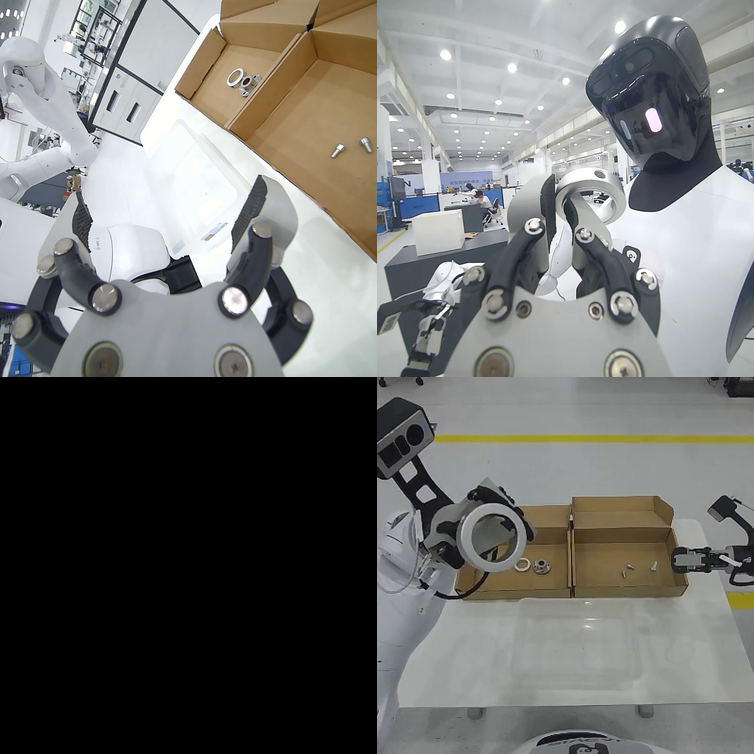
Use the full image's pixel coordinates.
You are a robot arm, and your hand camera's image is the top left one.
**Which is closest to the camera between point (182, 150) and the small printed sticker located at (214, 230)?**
The closer one is the small printed sticker located at (214, 230).

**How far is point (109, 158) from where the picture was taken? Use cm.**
Somewhere near 379.8 centimetres.

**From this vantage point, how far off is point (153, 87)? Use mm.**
Somewhere near 946 millimetres.

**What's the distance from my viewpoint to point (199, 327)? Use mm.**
54 millimetres.

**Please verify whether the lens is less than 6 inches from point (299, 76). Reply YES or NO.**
NO

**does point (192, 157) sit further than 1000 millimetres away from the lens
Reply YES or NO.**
NO

